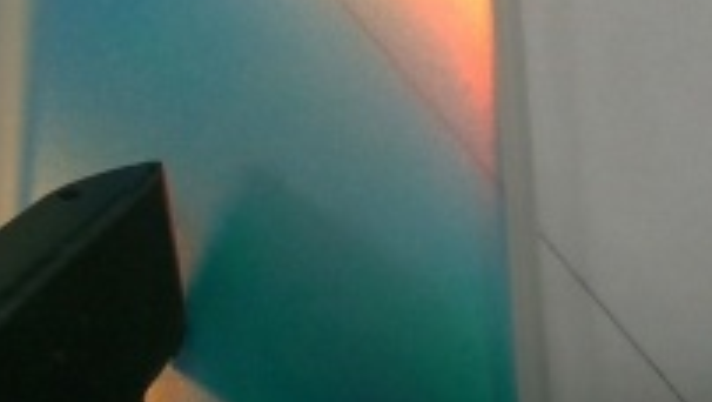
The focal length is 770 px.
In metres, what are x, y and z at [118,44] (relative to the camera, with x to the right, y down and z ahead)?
(-0.032, -0.022, 0.110)

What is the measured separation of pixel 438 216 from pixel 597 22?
1.32 inches

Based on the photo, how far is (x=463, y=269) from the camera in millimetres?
98

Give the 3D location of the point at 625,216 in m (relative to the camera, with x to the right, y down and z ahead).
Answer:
(0.034, 0.002, 0.094)

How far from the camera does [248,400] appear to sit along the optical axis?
0.101 meters

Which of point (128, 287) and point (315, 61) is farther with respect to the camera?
point (315, 61)

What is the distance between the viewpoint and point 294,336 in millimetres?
101

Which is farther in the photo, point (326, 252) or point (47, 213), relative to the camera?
point (326, 252)

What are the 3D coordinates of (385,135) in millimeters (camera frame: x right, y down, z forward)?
(4, -9, 102)

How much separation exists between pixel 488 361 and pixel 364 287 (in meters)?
0.018

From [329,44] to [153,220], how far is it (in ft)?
0.117

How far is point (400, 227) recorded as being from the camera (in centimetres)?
10.0

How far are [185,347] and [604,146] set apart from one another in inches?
2.34

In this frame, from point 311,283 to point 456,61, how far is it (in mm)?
35

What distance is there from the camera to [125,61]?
110 millimetres

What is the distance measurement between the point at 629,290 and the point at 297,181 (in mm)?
45

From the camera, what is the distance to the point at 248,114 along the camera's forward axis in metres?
0.106

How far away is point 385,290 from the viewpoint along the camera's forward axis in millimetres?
99

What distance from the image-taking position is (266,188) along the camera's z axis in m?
0.104

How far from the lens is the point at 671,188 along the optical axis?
0.094 m
